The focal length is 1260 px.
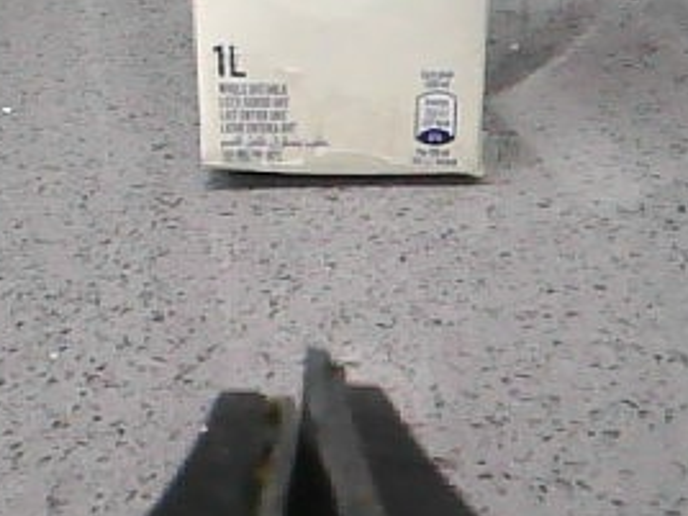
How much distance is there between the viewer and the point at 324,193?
0.331 metres

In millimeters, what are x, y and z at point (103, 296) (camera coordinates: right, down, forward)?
(-55, 9, 289)

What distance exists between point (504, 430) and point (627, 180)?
0.114 m

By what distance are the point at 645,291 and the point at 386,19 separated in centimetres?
9.0

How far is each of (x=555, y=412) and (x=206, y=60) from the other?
0.421 ft

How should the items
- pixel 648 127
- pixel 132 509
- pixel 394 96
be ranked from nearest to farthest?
pixel 132 509 → pixel 394 96 → pixel 648 127

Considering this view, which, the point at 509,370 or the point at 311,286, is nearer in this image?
the point at 509,370

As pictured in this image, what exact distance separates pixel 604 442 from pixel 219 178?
143mm

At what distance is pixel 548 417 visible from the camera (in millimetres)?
246

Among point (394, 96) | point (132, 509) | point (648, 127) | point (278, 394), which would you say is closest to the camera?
point (132, 509)

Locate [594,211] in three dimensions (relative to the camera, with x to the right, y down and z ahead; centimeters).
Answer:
(6.3, -1.2, 31.8)

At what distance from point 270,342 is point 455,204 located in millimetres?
77

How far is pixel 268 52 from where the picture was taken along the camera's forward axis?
0.312m

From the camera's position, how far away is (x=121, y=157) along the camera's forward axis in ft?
1.167

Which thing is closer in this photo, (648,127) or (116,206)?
(116,206)

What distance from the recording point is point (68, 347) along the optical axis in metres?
0.271

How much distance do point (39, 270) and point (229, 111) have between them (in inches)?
2.48

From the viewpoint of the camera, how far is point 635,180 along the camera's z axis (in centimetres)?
33.3

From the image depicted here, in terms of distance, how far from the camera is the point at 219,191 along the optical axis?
13.16 inches

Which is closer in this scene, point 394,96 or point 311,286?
point 311,286

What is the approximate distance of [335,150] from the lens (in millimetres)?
326

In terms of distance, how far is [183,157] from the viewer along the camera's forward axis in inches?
13.95

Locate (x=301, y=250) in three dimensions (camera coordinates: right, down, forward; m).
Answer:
(-0.010, -0.002, 0.305)
